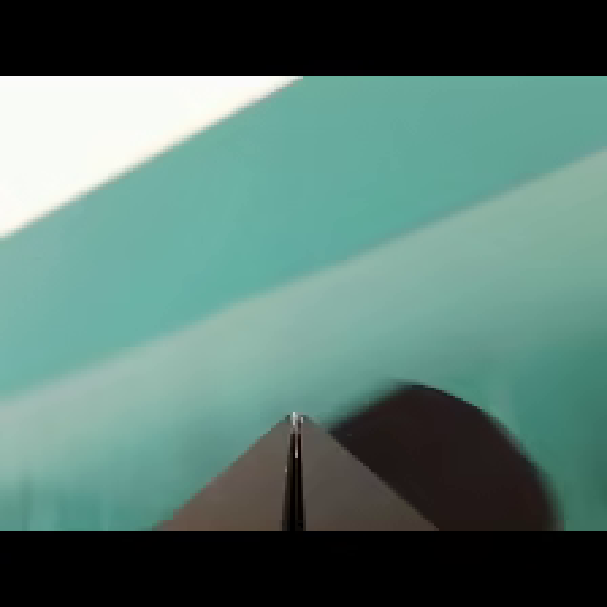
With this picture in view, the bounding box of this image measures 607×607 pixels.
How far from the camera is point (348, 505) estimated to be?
4.51 inches

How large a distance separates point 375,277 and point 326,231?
0.255 ft

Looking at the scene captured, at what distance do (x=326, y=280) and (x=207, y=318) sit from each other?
135 millimetres

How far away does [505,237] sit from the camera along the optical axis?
54.3cm

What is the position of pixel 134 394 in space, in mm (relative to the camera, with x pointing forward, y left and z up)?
(658, 137, -61)

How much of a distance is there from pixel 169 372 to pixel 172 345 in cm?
3.1

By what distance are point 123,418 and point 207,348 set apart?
117 millimetres

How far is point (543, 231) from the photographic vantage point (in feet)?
1.741

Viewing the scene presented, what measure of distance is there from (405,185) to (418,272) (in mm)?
98

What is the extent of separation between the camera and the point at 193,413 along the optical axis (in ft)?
2.014

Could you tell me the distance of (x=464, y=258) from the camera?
552 mm

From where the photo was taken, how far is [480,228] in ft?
1.824

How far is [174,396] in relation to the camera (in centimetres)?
63.3

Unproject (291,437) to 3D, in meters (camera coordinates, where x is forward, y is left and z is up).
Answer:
(0.155, -0.007, -0.025)

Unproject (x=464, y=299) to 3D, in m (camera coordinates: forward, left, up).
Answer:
(0.536, -0.173, 0.032)

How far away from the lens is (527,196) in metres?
0.549

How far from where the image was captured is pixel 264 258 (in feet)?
2.121

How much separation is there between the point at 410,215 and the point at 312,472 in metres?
0.504
